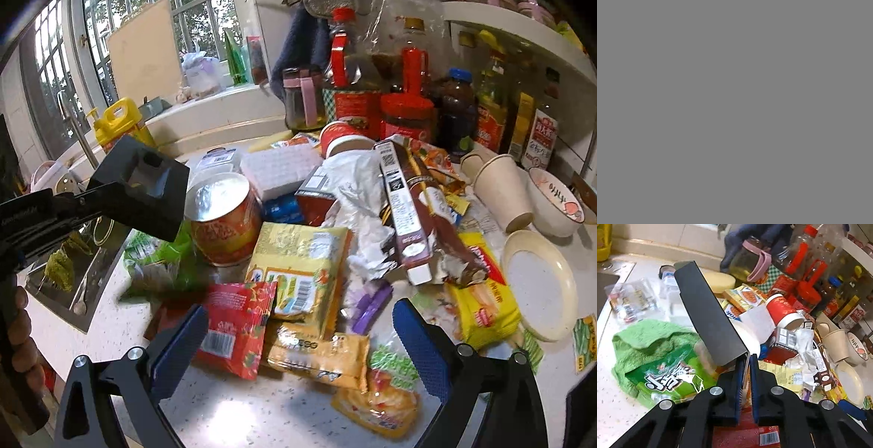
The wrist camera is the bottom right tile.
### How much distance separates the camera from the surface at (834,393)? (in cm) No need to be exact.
31

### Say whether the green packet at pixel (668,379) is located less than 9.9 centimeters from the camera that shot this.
No

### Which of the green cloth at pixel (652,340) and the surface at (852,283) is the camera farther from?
surface at (852,283)

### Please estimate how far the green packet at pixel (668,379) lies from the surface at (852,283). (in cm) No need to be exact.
59

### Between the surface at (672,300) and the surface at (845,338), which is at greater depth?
surface at (845,338)

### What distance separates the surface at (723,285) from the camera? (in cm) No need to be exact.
37

